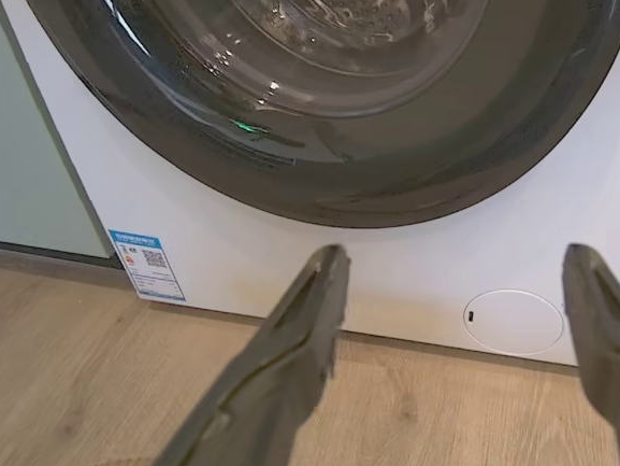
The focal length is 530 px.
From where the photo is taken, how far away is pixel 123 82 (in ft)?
1.690

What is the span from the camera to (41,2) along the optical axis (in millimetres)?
484

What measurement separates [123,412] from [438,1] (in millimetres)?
574

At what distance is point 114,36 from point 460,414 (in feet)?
1.701

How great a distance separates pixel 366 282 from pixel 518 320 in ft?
0.579

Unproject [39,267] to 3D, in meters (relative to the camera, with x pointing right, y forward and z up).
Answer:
(-0.401, 0.933, -0.047)

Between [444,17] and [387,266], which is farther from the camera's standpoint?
[387,266]

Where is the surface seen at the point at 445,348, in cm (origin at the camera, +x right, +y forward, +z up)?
(17.0, 67.5, -14.8)

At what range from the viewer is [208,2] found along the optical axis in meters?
0.474

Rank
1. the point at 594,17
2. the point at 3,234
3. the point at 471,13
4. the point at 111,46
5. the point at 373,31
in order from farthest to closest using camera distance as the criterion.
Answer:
the point at 3,234
the point at 111,46
the point at 373,31
the point at 471,13
the point at 594,17

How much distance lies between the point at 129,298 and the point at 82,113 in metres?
0.327

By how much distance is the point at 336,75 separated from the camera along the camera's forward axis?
47.0 centimetres

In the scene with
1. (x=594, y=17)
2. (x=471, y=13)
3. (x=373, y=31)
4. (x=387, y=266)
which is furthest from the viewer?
(x=387, y=266)

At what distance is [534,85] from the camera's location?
1.178 feet

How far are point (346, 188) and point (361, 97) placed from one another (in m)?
0.085

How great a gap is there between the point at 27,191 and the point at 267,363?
0.733m

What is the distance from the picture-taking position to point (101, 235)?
74.7cm

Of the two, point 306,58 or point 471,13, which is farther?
point 306,58

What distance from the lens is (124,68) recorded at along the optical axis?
509mm

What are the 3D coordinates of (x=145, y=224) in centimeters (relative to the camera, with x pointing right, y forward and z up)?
(-18.4, 68.0, 1.3)

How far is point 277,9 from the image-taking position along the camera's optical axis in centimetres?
45.9

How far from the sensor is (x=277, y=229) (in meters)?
0.605

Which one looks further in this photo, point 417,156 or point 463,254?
point 463,254
